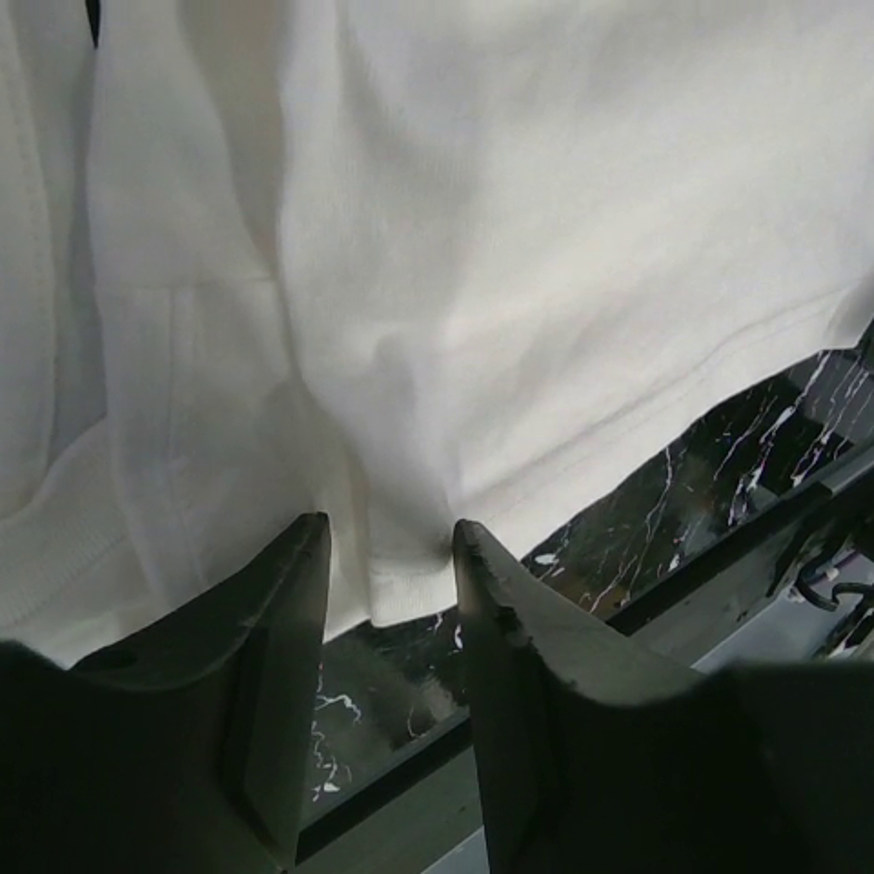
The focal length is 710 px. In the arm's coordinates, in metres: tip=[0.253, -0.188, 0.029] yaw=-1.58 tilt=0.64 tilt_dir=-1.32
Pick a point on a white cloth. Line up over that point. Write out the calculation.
White cloth: pixel (436, 259)
Spot straight below the gripper: (379, 524)
Gap right in the image ≈ 0.017 m
Gap up in the image ≈ 0.054 m
Image right, in the arm's axes = (cos(yaw), sin(yaw)) = (cos(-1.58), sin(-1.58)) = (-0.009, -1.000)
Image up, in the arm's axes = (-sin(yaw), cos(yaw)) = (1.000, -0.009)
Move = gap right × image right + gap up × image up = 0.017 × (-0.009, -1.000) + 0.054 × (1.000, -0.009) = (0.054, -0.017) m
Goal = tip + move = (0.253, -0.188) + (0.054, -0.017) = (0.307, -0.205) m
Length of the move = √(0.054² + (-0.017)²) = 0.057 m
Already lined up (within 0.02 m)? 0.057 ≥ 0.02, so no
